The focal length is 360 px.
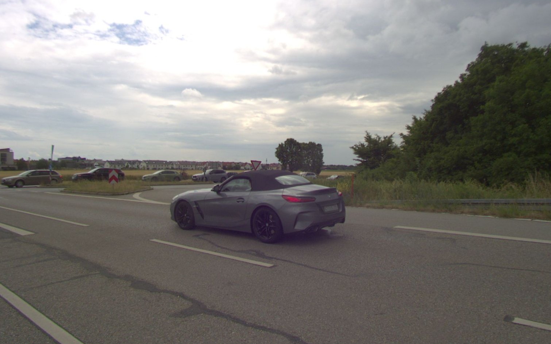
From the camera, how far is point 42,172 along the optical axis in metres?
31.0

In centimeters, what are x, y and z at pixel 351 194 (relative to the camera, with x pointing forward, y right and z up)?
(576, 118, -33)

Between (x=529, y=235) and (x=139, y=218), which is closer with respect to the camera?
(x=529, y=235)

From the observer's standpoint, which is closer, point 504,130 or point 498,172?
point 498,172

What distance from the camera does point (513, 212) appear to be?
32.1ft

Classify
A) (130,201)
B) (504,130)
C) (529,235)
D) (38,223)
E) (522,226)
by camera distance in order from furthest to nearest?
(504,130) > (130,201) > (38,223) > (522,226) > (529,235)

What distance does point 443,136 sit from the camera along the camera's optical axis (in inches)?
1007

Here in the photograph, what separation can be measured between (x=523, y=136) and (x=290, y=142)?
2241 inches

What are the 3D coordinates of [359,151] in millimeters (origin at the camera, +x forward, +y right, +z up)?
(43985, 10040, 2462)

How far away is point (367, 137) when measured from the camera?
4529 cm

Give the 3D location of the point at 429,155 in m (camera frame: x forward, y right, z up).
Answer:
(25.29, 10.55, 1.14)

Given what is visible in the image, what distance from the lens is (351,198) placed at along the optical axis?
5.80m

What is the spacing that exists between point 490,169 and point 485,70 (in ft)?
24.4

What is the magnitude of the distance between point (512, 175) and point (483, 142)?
3.18m

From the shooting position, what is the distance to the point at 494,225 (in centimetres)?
833

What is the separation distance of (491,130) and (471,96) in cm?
403

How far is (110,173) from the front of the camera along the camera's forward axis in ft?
63.6

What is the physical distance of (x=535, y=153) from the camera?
18.5m

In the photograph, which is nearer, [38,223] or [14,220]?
[38,223]

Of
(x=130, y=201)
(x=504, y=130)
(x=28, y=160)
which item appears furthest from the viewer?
(x=28, y=160)

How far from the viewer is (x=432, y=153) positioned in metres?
25.4

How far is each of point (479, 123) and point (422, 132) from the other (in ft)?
20.4

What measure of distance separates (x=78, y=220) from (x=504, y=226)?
35.6 feet
